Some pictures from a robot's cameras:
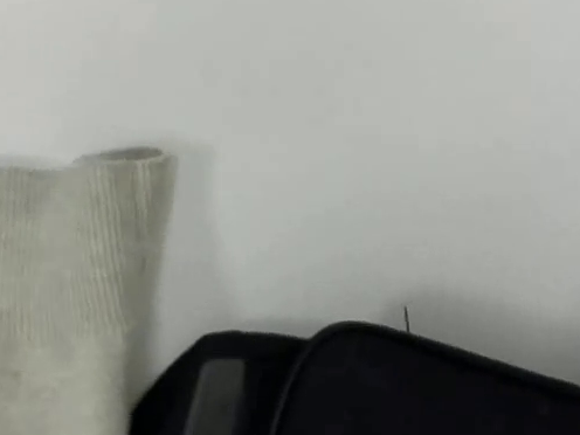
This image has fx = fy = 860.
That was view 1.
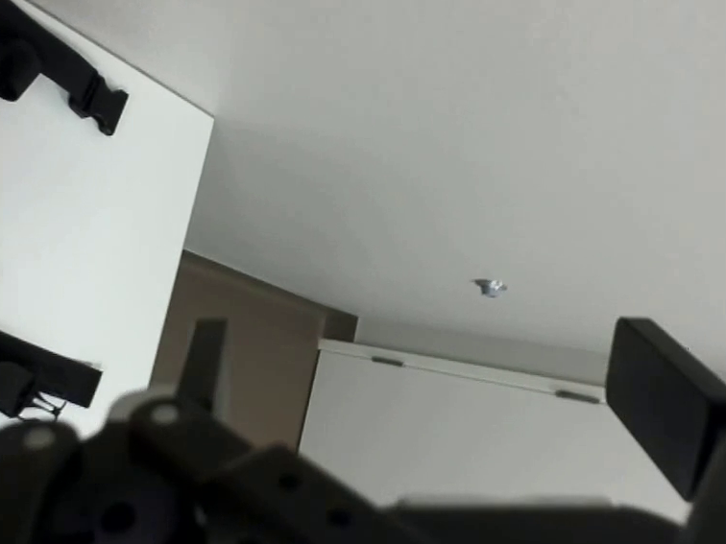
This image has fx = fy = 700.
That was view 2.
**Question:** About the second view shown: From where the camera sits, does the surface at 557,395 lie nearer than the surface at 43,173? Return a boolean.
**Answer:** False

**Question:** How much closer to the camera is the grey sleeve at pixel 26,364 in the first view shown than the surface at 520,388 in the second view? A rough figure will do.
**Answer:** 2.00 metres

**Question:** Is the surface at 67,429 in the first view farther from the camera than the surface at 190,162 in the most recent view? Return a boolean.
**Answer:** False

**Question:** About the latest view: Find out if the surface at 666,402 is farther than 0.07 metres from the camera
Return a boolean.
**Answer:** True

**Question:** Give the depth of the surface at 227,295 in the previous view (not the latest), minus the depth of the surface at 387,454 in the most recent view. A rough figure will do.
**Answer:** -2.21 metres

